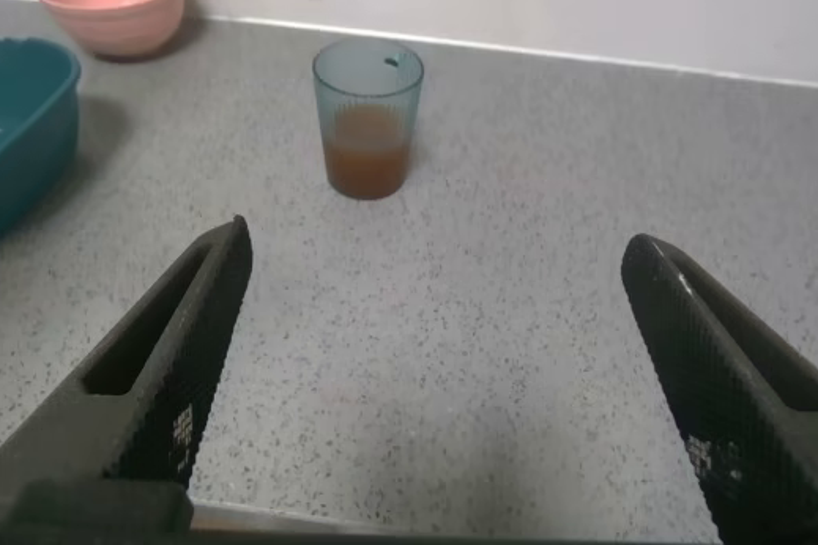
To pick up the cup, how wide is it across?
7.5 centimeters
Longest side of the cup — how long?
13.1 centimeters
